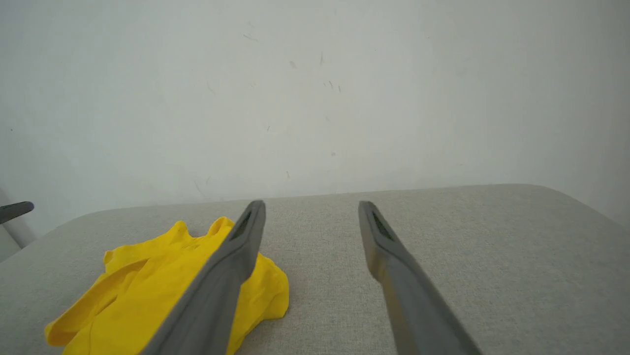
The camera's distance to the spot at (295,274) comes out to 284 millimetres.
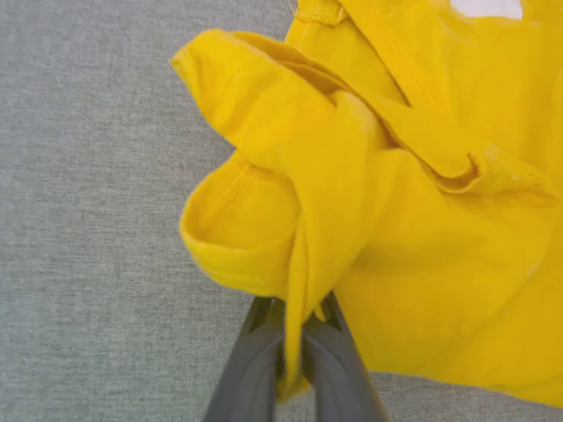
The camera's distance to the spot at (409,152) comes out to 117 millimetres.
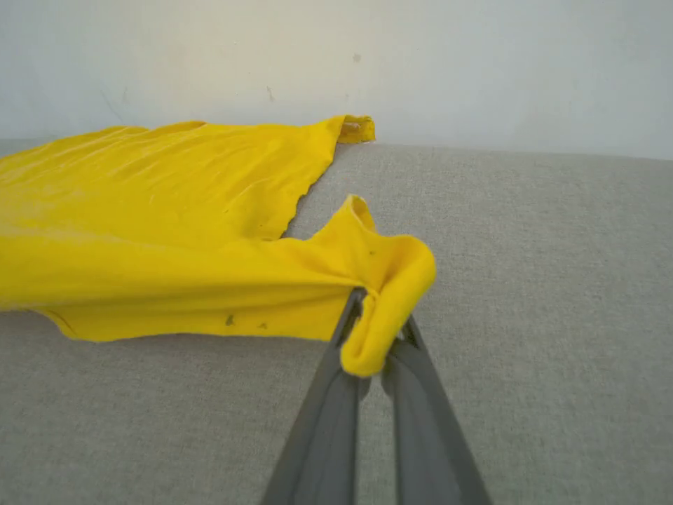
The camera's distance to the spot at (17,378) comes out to 200 millimetres.
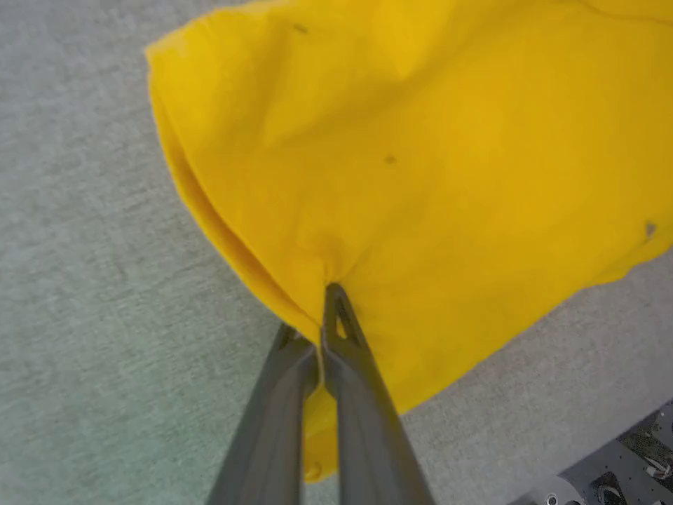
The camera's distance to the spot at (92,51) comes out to 96 millimetres.
